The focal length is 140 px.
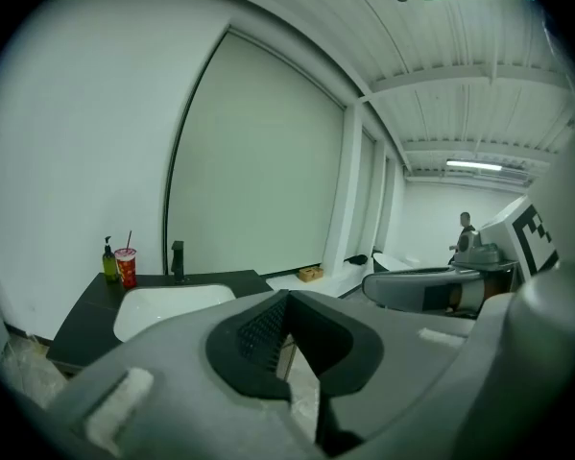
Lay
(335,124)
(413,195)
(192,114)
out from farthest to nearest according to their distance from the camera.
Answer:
(413,195) > (335,124) > (192,114)

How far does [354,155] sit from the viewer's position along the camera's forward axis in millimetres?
1402

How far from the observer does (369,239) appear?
83.34 inches

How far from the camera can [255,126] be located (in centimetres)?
85.8

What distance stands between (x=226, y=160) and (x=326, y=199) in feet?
3.413

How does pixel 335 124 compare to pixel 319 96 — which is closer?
pixel 319 96

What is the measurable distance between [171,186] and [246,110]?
0.700m

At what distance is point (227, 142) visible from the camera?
785 mm

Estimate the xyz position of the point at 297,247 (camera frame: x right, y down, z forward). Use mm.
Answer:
(91, 164, 1355)

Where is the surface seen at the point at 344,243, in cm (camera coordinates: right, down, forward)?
(64.2, 15.6, 157.8)

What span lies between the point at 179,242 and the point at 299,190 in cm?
98.8

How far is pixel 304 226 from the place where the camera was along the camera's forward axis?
53.35 inches

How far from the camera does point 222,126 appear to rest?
73.3cm

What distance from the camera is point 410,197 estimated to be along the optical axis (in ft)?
9.548

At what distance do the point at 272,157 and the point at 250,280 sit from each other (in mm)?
853

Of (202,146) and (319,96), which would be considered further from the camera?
(319,96)

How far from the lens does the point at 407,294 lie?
88 mm

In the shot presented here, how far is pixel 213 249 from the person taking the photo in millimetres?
898

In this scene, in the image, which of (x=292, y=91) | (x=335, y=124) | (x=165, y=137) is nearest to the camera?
(x=165, y=137)

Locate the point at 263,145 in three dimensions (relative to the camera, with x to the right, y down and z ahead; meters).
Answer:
(-0.172, -0.607, 0.929)

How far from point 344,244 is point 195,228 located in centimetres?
145.4

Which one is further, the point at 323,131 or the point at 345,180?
the point at 345,180

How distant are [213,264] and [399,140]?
10.584 ft
